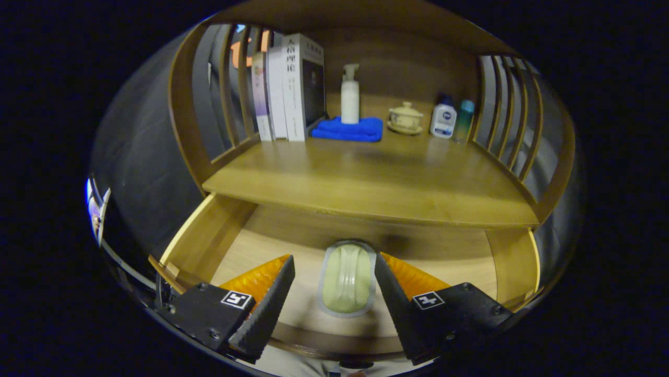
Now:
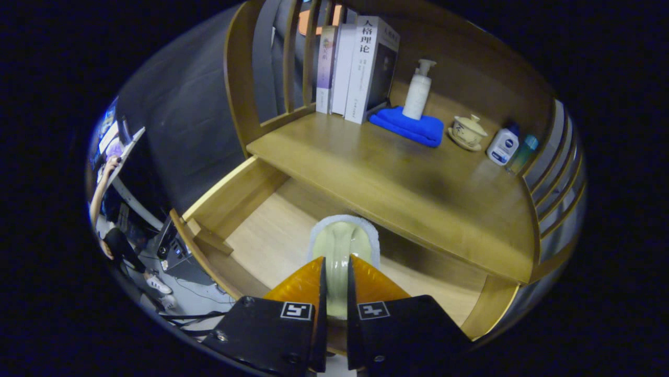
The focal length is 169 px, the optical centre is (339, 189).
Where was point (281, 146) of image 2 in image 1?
[235, 177]
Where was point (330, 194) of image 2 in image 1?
[293, 205]
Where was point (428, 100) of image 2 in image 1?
[361, 102]
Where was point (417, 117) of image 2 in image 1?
[355, 121]
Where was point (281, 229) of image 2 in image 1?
[262, 261]
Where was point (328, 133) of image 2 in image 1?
[277, 156]
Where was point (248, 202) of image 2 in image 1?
[221, 242]
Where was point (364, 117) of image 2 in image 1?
[306, 133]
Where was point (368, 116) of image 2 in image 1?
[309, 132]
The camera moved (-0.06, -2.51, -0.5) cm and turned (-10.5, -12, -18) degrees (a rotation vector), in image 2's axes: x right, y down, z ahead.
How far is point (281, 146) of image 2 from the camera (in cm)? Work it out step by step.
In image 1: (235, 177)
Lens distortion: too large to triangulate
Depth ≈ 21.1 cm
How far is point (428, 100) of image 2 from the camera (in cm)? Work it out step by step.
In image 1: (361, 102)
Lens distortion: too large to triangulate
Depth ≈ 29.6 cm
